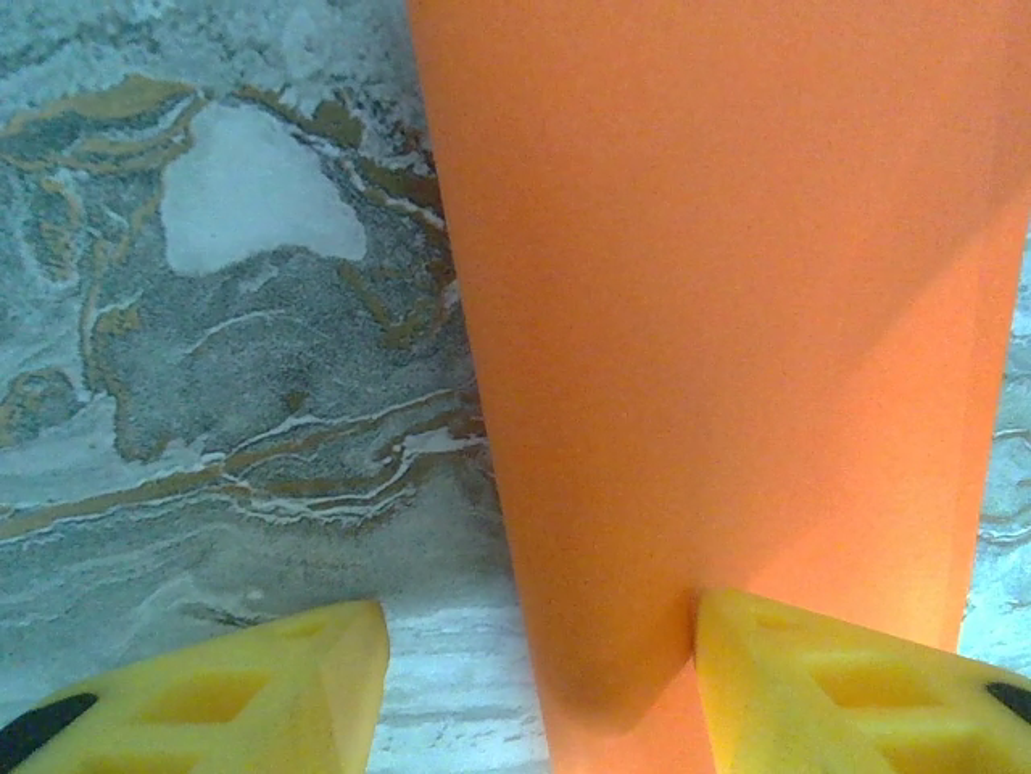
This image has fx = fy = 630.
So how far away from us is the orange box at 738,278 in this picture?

Estimated at 0.09 m.

